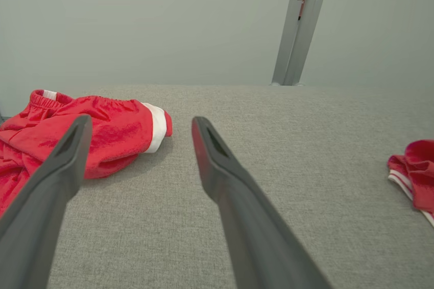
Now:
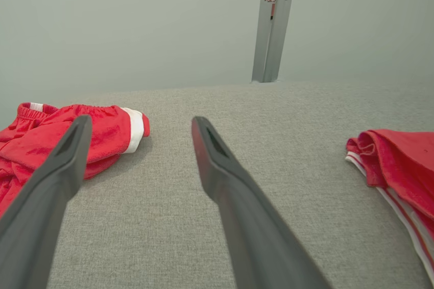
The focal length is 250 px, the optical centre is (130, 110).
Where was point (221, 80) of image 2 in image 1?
[240, 80]
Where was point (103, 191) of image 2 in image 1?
[120, 193]
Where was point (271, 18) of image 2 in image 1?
[299, 18]
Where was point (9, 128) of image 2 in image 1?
[20, 115]
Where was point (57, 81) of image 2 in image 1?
[70, 69]
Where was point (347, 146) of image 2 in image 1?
[389, 163]
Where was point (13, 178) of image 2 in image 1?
[23, 170]
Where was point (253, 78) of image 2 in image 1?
[273, 79]
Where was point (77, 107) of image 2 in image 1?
[94, 99]
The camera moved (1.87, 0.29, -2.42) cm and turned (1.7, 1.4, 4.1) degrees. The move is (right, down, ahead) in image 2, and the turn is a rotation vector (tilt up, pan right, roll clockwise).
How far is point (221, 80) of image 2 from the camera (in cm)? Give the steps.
Same point in image 1: (240, 80)
Lens distortion: small
With the camera's turn undone = (240, 80) rotated by (-1.7, -1.4, -4.1) degrees = (230, 80)
Disparity in x = 230 − 221 = 9 px, too small to triangulate
Estimated depth ≈ 76.5 cm
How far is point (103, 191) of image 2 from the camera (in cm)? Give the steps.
Same point in image 1: (120, 193)
Lens distortion: small
With the camera's turn undone = (120, 193) rotated by (-1.7, -1.4, -4.1) degrees = (120, 202)
Disparity in x = 120 − 103 = 17 px
Pixels from centre = 120 − 130 = -10 px
Depth = (focal length × move right − pixels from centre × move ahead) / disparity = (250 × 1.87 − (-10) × (-2.42)) / 17 = (467.5 − 24.2) / 17 = 443.3 / 17 = 26.1 cm
